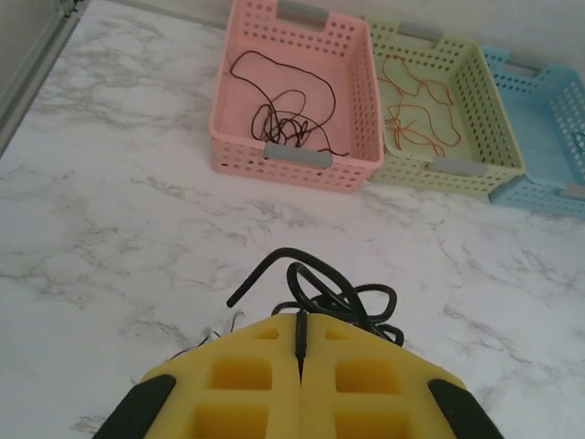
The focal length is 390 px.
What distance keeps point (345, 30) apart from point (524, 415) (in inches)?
22.79

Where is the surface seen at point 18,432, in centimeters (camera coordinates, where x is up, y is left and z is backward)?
(-17.8, 22.9, -32.9)

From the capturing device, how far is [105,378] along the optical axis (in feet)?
1.19

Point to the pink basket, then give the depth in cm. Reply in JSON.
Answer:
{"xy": [298, 154], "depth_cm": 44.4}

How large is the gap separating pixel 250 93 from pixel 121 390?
42.2 centimetres

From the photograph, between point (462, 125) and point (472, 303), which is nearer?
point (472, 303)

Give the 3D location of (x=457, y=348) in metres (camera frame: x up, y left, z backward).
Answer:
(-0.153, -0.197, -0.461)

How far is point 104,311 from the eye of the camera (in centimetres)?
39.1

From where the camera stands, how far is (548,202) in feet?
1.91

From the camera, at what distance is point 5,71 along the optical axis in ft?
1.67

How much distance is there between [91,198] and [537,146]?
0.72m

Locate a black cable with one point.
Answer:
(281, 116)

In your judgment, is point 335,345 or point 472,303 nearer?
point 335,345

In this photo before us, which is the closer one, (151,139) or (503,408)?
(503,408)

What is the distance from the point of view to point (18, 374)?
348 mm

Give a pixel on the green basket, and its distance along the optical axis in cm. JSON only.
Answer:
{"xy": [451, 164], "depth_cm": 49.8}

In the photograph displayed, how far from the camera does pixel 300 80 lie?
620mm

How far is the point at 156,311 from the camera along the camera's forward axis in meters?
0.40

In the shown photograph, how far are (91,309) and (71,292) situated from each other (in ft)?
0.09

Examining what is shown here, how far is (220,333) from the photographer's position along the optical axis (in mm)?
406

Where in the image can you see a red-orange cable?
[398, 129]
